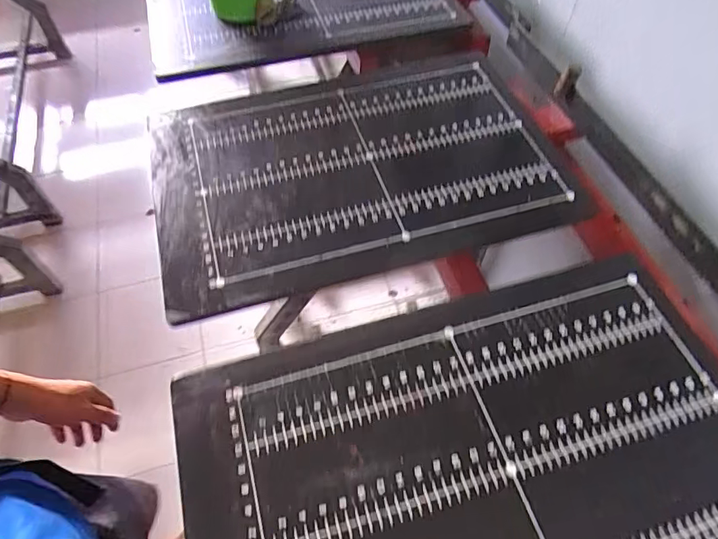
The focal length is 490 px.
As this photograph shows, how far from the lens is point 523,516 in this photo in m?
0.467

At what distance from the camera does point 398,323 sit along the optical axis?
595 mm

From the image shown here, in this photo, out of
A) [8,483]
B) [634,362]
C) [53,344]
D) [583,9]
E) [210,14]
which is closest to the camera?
[8,483]

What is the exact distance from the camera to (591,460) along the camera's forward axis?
0.501 meters

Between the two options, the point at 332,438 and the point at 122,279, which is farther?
the point at 122,279

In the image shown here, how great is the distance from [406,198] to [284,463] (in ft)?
1.285

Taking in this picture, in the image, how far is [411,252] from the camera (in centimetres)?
67.1

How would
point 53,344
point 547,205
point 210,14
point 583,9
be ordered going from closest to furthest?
point 547,205 → point 583,9 → point 210,14 → point 53,344

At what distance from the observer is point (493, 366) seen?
0.556m

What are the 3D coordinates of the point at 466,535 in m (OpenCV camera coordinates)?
(0.101, 0.250, 0.458)

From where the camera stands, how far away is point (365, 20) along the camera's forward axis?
1.006 m

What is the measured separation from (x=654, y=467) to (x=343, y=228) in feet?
1.491

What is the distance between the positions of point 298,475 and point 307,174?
0.434 m

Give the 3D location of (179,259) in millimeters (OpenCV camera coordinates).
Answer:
(-237, -13, 644)

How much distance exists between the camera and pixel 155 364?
5.219ft

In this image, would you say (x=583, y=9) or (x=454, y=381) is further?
(x=583, y=9)

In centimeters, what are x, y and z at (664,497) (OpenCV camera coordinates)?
(29.9, 22.4, 47.7)

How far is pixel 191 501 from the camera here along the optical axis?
1.570 ft

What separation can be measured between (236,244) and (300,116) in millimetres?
278

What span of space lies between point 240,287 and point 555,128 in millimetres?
584

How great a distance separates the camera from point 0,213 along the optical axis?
1877 mm

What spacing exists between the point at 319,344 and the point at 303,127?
411mm

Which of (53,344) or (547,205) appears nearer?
(547,205)
